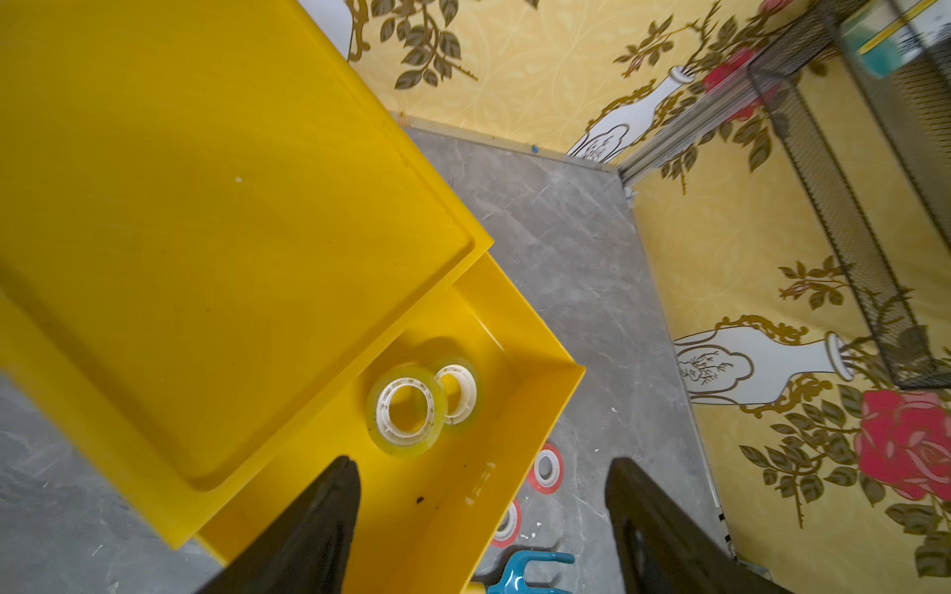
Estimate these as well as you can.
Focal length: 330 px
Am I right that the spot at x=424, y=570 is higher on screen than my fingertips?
No.
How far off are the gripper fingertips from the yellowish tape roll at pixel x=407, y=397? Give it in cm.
12.4 cm.
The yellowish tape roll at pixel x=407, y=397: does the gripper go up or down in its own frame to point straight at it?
Down.
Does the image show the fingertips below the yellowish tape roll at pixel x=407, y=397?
Yes.
